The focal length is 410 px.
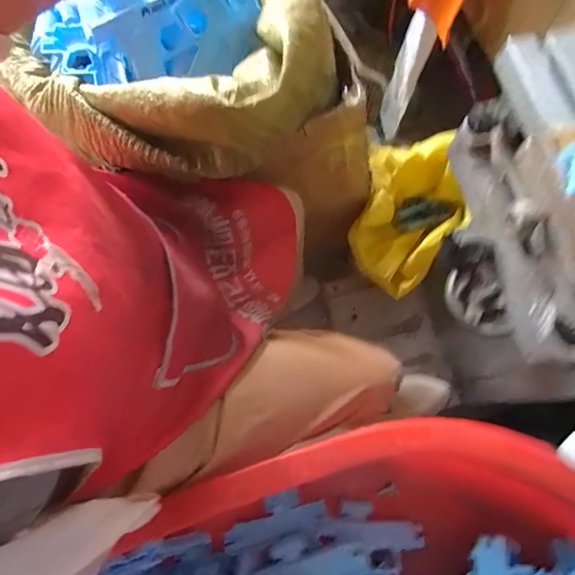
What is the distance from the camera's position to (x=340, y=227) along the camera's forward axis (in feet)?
2.725

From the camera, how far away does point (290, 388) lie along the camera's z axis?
48.7 cm

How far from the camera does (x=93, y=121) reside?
478 mm

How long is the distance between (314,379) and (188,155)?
1.020 feet

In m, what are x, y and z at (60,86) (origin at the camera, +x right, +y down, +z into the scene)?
(-0.273, -0.241, 0.488)

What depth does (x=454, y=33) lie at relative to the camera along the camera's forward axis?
103.4 cm

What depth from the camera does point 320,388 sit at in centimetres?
49.3

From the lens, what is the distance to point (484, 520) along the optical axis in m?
0.547

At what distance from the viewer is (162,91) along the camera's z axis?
417 mm

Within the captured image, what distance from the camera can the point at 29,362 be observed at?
0.596ft

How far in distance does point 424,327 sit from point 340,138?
0.517m

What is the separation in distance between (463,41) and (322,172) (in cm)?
59.1

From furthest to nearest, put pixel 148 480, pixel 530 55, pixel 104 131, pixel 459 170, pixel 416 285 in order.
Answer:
pixel 416 285
pixel 104 131
pixel 148 480
pixel 459 170
pixel 530 55

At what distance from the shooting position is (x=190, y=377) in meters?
0.431

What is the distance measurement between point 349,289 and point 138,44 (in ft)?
2.286

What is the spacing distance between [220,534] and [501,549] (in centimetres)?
35.4

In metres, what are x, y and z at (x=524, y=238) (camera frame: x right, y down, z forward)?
(0.172, -0.035, 0.295)

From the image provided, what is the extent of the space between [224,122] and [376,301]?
0.678m

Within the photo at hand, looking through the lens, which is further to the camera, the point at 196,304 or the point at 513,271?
the point at 196,304

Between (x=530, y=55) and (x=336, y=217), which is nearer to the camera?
(x=530, y=55)

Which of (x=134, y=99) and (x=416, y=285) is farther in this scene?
(x=416, y=285)

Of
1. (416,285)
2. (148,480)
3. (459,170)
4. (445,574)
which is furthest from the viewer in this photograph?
(416,285)

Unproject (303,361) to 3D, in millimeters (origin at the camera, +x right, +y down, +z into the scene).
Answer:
(20, 94, 512)
